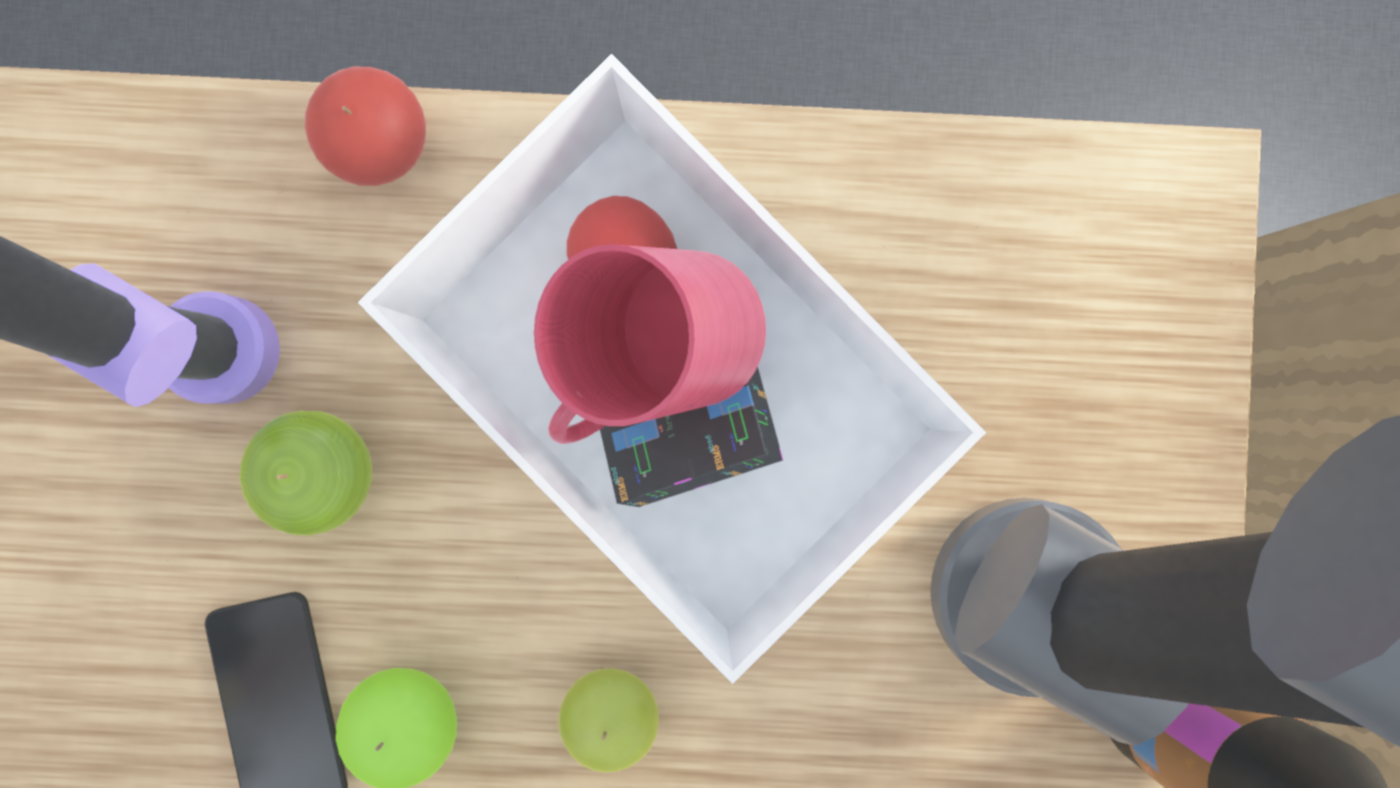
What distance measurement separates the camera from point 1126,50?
4.492 ft

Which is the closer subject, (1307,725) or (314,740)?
(1307,725)

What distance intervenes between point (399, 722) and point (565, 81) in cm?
91.3

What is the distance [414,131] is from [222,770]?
44.1cm

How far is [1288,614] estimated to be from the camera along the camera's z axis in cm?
35.3

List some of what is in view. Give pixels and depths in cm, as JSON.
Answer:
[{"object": "mug", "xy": [641, 335], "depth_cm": 65.3}]

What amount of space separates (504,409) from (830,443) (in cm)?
21.6

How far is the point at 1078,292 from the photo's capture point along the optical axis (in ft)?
2.43

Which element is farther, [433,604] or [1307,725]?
[433,604]

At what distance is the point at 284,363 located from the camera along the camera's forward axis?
739 mm

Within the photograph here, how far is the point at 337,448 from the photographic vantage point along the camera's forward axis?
67.8cm

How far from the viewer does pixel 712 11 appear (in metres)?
1.37

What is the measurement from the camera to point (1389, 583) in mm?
315

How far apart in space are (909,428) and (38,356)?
58.6 centimetres

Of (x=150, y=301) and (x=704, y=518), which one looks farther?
(x=704, y=518)

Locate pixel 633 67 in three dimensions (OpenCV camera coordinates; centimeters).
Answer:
(-8.3, -40.6, 136.8)

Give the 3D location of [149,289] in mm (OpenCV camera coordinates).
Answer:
(-370, -70, 740)

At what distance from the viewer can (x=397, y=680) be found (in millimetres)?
687
